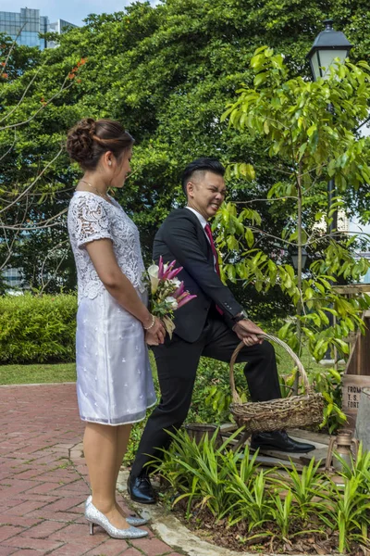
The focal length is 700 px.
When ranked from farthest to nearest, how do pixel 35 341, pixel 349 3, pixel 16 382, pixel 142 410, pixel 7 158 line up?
pixel 7 158 → pixel 349 3 → pixel 35 341 → pixel 16 382 → pixel 142 410

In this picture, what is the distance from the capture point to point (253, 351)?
4.52 meters

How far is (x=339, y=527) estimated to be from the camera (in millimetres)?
3645

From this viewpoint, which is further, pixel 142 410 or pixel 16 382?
pixel 16 382

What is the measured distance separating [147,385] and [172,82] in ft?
56.0

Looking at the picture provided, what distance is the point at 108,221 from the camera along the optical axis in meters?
3.54

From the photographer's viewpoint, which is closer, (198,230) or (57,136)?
(198,230)

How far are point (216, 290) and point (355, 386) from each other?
217 centimetres

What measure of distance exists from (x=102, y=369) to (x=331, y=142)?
2.74 metres

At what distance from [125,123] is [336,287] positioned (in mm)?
15228

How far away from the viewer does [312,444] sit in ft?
16.8

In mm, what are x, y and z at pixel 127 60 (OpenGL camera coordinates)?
(-1683, 6314, -20391)

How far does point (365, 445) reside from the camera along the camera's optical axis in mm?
4492

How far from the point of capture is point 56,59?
23141 mm

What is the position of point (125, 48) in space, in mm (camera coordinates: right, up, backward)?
(-1818, 6976, -21344)

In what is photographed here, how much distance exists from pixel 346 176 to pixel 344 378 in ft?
5.64

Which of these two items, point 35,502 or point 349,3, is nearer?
point 35,502

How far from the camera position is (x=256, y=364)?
4586mm

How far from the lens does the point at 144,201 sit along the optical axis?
826 inches

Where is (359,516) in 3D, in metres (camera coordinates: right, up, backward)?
(0.93, -1.27, -3.73)

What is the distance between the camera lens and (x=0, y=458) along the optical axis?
5656 mm

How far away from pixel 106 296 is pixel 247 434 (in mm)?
1480

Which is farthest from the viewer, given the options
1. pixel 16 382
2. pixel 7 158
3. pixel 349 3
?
pixel 7 158
